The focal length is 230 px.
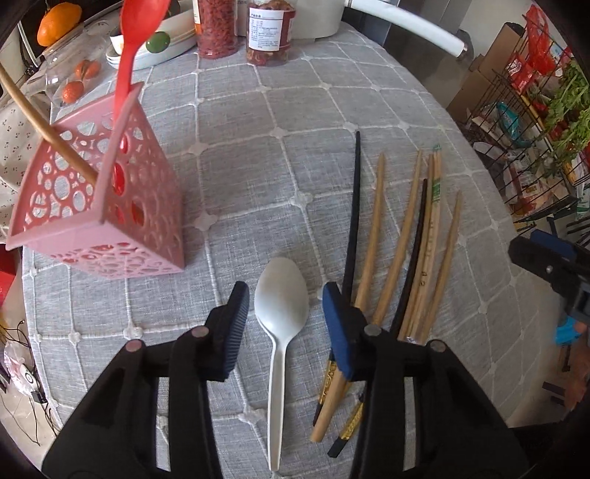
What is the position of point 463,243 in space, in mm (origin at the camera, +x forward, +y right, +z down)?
(166, 169, 11)

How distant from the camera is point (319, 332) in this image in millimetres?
136

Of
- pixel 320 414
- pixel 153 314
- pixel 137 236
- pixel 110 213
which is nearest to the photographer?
pixel 110 213

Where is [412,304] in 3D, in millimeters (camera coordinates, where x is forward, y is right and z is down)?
(140, 93, 53)

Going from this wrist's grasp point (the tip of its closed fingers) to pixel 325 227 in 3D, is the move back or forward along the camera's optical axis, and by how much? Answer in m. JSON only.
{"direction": "forward", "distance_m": 0.032}

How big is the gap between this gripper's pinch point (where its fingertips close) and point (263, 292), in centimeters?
1.4

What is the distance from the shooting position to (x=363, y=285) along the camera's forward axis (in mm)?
141

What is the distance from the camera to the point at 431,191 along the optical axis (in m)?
0.177

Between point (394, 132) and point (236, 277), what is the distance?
0.689 feet

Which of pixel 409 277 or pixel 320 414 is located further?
pixel 409 277

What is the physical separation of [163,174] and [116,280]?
0.092m

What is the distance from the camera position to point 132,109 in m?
0.072

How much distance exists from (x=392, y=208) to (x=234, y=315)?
15.0 centimetres

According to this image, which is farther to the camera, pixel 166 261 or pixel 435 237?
pixel 435 237

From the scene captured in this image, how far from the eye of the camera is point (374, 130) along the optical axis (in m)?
0.202

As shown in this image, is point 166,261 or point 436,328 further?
point 436,328

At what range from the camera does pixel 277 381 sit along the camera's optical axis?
0.122m

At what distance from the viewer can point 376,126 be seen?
20.5 centimetres

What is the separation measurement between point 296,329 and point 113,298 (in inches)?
5.39

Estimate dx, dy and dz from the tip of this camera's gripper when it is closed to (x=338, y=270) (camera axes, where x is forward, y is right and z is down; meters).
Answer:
(0.021, 0.037, -0.008)

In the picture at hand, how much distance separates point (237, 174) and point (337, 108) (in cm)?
13.1

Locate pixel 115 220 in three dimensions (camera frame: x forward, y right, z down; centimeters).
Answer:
(6.4, -6.1, -0.4)

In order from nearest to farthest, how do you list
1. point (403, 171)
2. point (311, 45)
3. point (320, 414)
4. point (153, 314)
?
point (320, 414) < point (153, 314) < point (403, 171) < point (311, 45)

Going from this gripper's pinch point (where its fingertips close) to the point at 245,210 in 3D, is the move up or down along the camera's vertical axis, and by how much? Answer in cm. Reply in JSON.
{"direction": "up", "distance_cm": 5.0}

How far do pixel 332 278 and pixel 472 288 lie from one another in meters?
0.142

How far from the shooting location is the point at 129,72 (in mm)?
65

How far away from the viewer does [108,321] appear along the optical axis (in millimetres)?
123
